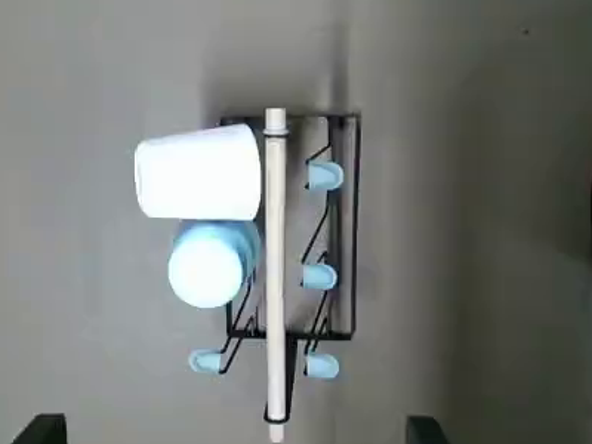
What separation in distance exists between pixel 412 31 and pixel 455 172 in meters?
0.138

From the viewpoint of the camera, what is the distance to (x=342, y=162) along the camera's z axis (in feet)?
1.843

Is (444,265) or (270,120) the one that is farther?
(444,265)

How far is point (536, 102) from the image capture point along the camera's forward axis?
1.798ft

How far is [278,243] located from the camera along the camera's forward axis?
1.315 feet

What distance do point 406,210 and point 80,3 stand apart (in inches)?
14.66

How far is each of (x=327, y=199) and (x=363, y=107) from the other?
94mm

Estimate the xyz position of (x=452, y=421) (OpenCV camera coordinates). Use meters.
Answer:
(0.166, 0.213, 0.613)

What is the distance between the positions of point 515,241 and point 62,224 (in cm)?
46.0

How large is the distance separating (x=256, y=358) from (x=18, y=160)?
0.322 meters

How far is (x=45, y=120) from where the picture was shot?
56.6 centimetres

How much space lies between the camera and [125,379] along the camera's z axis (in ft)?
2.036

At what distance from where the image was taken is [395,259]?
58.2 centimetres

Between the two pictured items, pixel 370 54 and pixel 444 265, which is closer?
pixel 370 54

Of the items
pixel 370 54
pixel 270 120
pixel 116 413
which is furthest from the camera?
pixel 116 413

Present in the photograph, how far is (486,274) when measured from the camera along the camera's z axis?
58.2 cm

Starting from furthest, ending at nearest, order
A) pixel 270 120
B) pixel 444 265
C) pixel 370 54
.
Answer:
1. pixel 444 265
2. pixel 370 54
3. pixel 270 120

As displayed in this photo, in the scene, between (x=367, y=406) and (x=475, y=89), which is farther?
(x=367, y=406)

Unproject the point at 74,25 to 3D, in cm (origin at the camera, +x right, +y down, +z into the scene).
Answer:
(-21.3, -18.9, 54.7)

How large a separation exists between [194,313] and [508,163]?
13.72 inches

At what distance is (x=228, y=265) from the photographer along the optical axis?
42.1cm

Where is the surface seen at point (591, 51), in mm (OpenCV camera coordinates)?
(269, -156, 538)

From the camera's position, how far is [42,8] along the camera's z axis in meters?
0.545
